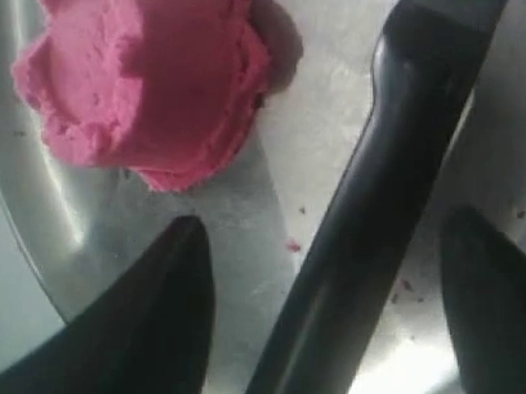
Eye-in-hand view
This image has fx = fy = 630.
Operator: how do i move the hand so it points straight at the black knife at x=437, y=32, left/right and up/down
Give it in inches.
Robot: right by 1.0 in, up by 1.8 in
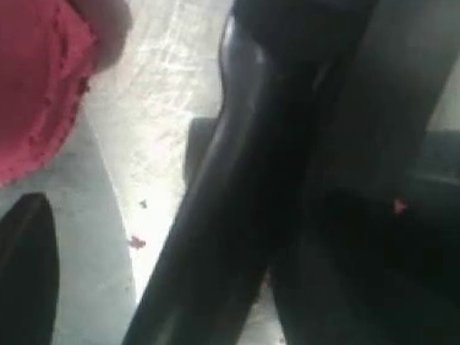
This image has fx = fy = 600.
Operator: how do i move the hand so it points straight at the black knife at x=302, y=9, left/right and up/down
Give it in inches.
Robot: right by 1.0 in, up by 2.1 in
